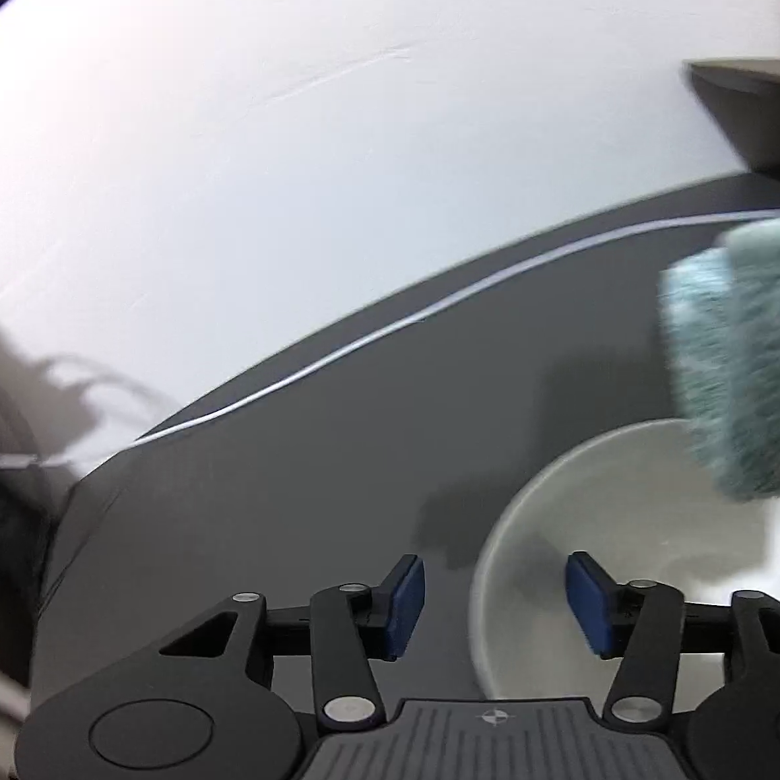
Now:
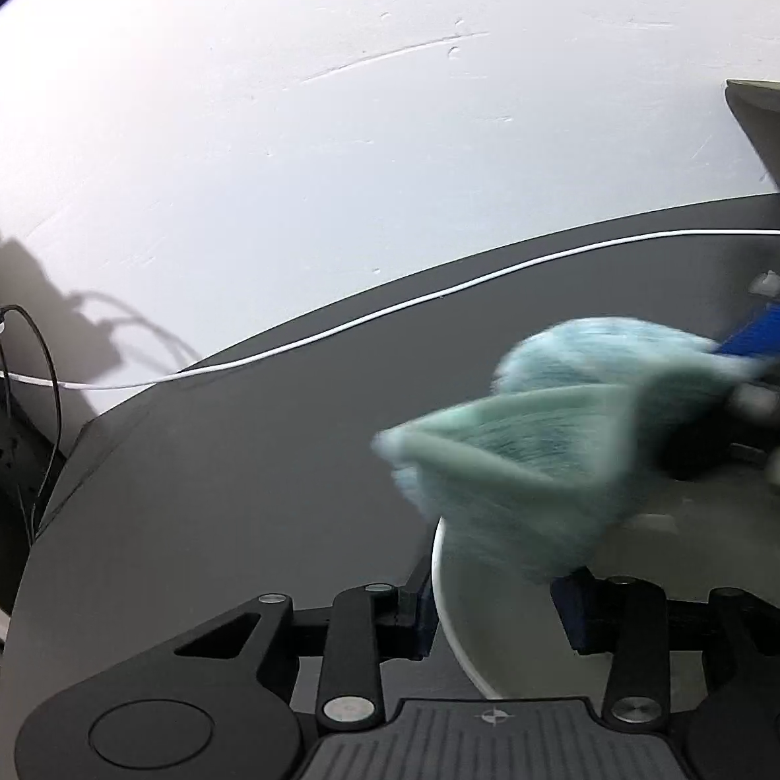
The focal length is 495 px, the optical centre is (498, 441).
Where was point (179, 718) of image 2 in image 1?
on the gripper
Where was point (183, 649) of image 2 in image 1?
on the gripper
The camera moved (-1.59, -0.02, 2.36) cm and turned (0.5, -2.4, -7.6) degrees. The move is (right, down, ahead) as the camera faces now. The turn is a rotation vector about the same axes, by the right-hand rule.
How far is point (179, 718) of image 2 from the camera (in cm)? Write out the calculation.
Match in image 1: it moves with the camera, so can't triangulate
Depth by eye ≈ 4.8 cm
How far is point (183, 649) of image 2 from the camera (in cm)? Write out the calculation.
Match in image 1: it moves with the camera, so can't triangulate
Depth by eye ≈ 7.1 cm
